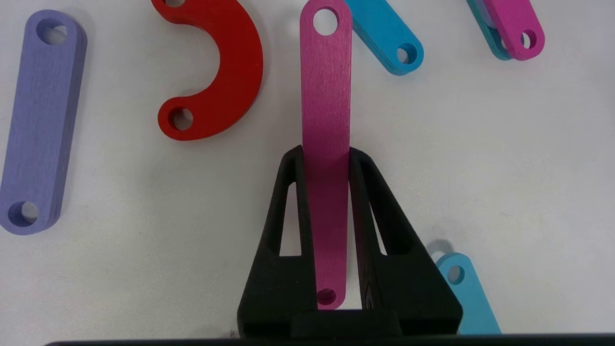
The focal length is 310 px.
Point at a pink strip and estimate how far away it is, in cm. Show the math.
Location: (325, 111)
Edge pixels: (303, 154), (349, 154)
Span in pixels = 349 - 303 = 46 px
Real span ~ 1.7 cm
Depth = focal length * real span / span in pixels = 310 * 1.7 / 46 = 11.5 cm
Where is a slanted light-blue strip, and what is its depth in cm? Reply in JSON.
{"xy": [386, 36], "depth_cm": 14.4}
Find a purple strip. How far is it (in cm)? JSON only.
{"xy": [41, 120], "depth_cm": 11.9}
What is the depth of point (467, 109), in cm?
15.9
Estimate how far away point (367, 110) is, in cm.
15.0
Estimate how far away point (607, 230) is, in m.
0.175
